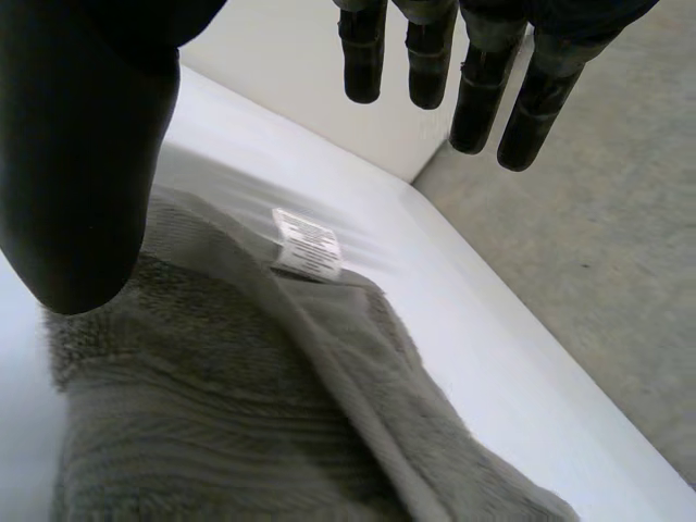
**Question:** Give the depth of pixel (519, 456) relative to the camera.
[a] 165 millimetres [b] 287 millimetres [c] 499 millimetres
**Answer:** [b] 287 millimetres

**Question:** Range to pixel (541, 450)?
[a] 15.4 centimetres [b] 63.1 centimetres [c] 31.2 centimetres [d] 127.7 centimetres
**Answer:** [c] 31.2 centimetres

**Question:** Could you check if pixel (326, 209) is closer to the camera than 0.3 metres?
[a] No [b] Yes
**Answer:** [a] No

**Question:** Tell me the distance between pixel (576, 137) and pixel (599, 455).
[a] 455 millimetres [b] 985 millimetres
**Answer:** [a] 455 millimetres

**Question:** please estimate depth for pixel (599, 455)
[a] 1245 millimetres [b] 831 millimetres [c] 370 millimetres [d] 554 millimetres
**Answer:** [c] 370 millimetres

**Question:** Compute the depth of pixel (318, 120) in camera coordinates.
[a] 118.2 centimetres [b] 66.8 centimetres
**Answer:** [b] 66.8 centimetres

